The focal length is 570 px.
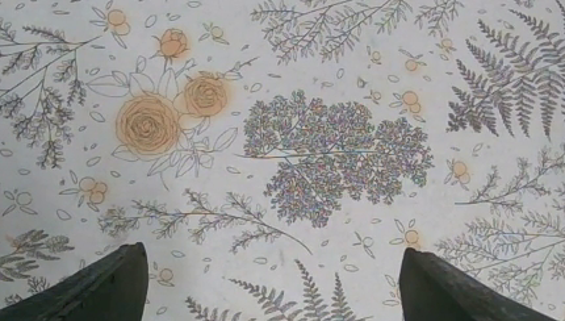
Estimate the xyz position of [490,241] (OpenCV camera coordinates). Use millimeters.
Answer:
(145, 57, 392)

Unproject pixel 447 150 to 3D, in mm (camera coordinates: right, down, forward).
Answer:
(115, -6, 397)

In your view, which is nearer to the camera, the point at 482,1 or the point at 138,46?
the point at 138,46

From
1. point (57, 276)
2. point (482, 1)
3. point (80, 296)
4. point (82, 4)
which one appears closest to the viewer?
point (80, 296)

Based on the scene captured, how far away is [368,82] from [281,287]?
0.15m

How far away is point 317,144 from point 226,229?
0.08m

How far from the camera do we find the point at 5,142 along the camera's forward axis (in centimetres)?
33.3

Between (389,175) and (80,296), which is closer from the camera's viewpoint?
(80,296)

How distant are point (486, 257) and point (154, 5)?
0.918 feet

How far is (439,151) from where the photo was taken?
1.296 ft

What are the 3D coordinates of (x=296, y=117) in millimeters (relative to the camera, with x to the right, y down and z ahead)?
(9, -28, 376)

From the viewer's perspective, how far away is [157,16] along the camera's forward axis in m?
0.37

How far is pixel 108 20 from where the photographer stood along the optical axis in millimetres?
360

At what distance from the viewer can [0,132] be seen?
333mm

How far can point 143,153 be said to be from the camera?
1.147 feet

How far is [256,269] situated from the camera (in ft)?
1.16

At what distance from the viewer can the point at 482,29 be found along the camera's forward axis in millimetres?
421

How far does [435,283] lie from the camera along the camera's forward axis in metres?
0.12

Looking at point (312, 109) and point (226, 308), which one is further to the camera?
point (312, 109)

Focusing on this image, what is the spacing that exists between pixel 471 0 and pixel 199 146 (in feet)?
0.75

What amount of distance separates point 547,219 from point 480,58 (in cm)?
12.6

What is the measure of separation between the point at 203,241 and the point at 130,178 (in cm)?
5.9

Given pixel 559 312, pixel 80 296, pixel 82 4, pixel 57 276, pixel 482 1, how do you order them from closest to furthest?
pixel 80 296 < pixel 57 276 < pixel 82 4 < pixel 559 312 < pixel 482 1
